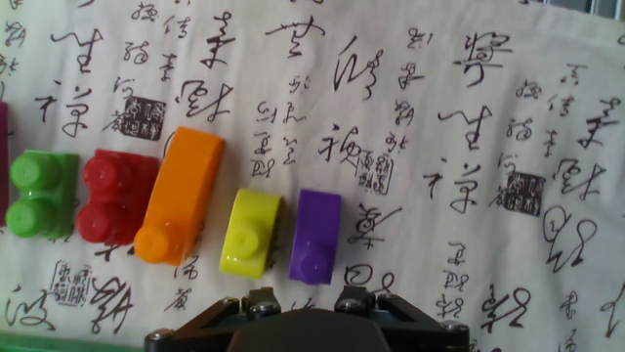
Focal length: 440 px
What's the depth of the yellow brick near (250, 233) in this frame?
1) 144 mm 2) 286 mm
2

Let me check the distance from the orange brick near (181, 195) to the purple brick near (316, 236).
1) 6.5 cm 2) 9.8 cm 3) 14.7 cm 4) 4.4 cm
2

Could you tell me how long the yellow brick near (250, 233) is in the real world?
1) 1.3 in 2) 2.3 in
2

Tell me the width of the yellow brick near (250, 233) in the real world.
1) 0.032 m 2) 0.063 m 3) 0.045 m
1

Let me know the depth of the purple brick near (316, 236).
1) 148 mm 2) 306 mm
2

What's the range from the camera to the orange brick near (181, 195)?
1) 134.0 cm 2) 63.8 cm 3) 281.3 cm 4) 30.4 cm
4

